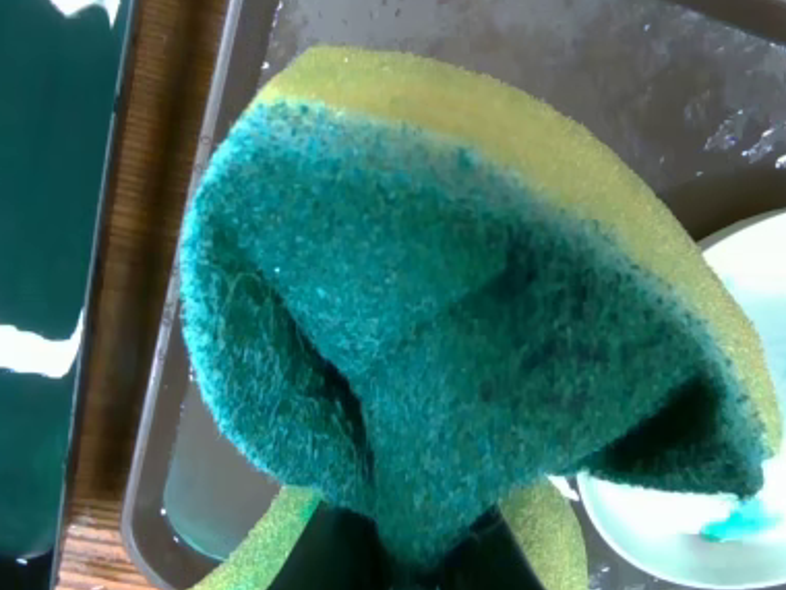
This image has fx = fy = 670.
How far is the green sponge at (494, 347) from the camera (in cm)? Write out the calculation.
Physical span ~ 6.5 cm
Edge pixels: (215, 152), (698, 491)
Apparent span = sqrt((698 - 215)**2 + (491 - 152)**2) = 590 px
Distance from the camera = focal length * physical span / apparent span = 670 * 6.5 / 590 = 7.4 cm
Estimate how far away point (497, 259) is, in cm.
6.7
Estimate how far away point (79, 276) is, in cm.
23.7
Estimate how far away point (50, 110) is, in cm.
21.6
